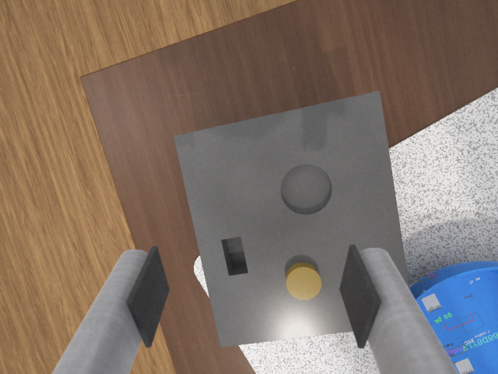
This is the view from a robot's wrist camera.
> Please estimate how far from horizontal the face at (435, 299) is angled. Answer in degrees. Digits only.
0
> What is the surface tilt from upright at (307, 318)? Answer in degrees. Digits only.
90
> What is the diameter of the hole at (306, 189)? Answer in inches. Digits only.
1
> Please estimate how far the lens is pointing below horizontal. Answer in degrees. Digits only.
82
